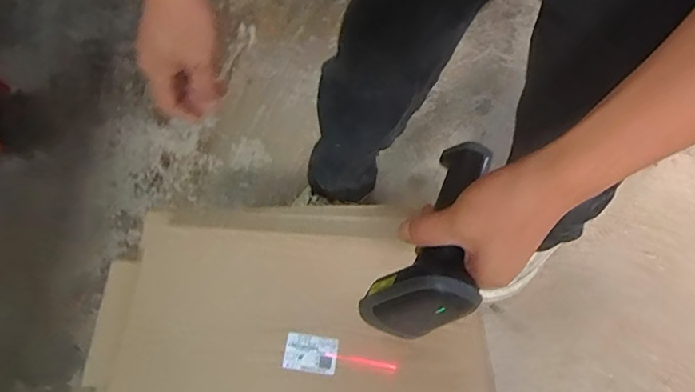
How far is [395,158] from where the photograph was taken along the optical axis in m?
1.05

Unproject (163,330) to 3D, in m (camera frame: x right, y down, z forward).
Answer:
(-0.230, 0.167, 0.587)

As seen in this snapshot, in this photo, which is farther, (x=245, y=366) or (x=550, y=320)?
(x=550, y=320)

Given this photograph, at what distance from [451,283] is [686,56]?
19.5cm

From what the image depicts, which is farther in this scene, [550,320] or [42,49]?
[42,49]

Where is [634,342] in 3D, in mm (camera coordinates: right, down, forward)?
(539, 274, 881)

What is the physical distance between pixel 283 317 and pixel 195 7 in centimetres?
38.4

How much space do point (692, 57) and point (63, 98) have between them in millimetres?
1256

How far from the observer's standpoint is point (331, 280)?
24.11 inches

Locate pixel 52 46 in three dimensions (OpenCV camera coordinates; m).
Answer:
(-0.760, -0.386, 1.209)

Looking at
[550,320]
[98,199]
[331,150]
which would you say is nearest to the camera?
[331,150]

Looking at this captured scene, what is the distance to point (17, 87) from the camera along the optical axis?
113.3cm

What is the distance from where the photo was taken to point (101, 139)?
42.41 inches

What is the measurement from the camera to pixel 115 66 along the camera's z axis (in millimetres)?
1172

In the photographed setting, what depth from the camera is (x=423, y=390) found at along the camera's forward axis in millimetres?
541

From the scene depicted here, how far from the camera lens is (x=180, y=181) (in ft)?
3.33

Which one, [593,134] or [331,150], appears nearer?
[593,134]

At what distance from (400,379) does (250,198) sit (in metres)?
0.56

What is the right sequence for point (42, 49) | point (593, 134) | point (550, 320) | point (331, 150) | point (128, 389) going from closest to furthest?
1. point (593, 134)
2. point (128, 389)
3. point (331, 150)
4. point (550, 320)
5. point (42, 49)

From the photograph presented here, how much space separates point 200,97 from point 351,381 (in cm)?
36.6

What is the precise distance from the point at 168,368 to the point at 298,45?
871mm

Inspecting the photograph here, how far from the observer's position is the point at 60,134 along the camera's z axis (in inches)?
42.51

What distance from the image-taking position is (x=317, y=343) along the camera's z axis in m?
0.55
